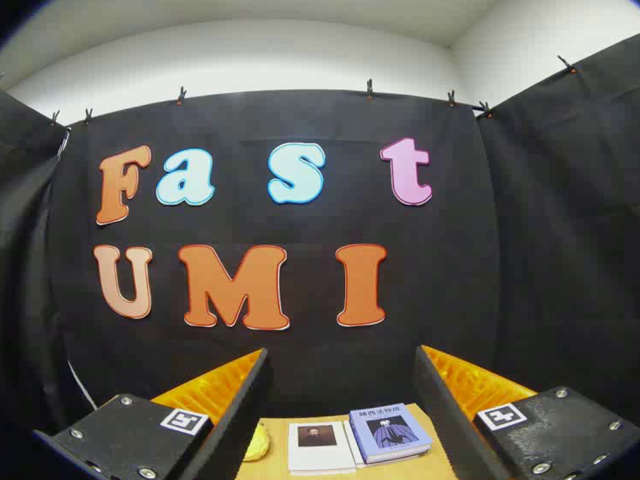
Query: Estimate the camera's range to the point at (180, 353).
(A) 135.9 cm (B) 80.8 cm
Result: (B) 80.8 cm
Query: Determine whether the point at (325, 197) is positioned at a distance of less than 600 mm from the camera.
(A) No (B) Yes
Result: (A) No
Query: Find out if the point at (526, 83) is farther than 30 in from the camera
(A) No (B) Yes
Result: (B) Yes
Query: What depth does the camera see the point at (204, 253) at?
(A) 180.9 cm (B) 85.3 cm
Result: (B) 85.3 cm
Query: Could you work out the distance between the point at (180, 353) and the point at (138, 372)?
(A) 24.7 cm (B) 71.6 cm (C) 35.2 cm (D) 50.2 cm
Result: (A) 24.7 cm
